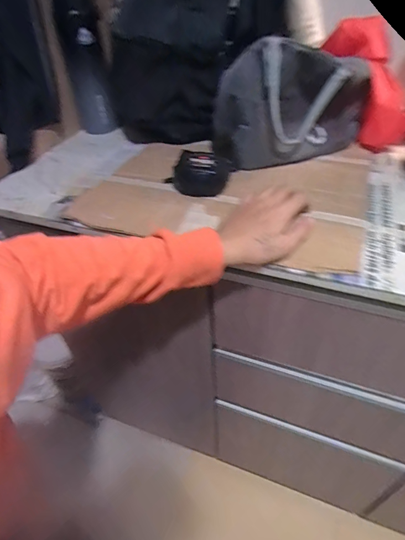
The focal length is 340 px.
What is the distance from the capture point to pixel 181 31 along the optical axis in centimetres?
56.2

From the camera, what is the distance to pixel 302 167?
55.6 cm

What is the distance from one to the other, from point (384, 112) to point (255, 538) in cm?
99.5

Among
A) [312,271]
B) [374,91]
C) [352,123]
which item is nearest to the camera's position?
[312,271]

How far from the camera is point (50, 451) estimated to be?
3.778ft

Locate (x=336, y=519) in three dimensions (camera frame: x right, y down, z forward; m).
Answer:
(0.343, 0.637, 0.873)

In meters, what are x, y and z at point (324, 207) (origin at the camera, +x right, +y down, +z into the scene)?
(0.168, -0.086, 0.470)

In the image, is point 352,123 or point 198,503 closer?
point 352,123

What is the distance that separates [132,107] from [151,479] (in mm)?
1036

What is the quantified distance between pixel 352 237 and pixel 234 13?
1.325 ft

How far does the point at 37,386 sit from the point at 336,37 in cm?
127.4

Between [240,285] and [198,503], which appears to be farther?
[198,503]

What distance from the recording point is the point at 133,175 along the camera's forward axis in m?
0.582

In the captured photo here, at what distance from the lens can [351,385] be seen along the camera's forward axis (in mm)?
527

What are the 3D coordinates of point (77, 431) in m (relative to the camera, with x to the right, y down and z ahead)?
(-0.433, 0.557, 1.179)

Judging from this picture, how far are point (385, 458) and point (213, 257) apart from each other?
22.49 inches

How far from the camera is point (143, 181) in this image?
56.6 centimetres

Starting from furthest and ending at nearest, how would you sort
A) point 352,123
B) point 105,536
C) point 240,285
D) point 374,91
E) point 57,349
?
1. point 105,536
2. point 57,349
3. point 352,123
4. point 374,91
5. point 240,285

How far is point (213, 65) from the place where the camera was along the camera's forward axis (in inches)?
22.59

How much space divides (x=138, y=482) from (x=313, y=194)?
1017 mm

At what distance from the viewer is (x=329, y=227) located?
1.396 feet

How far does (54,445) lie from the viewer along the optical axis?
45.53 inches

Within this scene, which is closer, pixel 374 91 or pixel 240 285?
pixel 240 285
